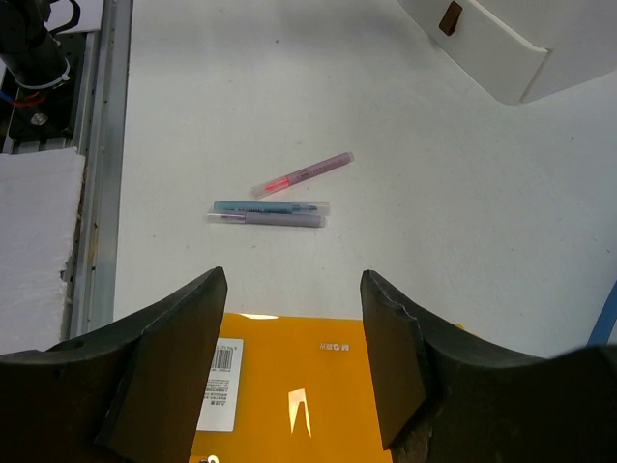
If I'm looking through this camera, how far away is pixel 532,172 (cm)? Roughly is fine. Approximately 43 cm
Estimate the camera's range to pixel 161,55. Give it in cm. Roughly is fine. Approximately 53 cm
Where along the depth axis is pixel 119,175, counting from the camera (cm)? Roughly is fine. Approximately 43 cm
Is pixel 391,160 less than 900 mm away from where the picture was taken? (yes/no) Yes
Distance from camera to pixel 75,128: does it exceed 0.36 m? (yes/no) Yes
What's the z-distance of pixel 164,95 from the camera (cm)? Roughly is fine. Approximately 49 cm
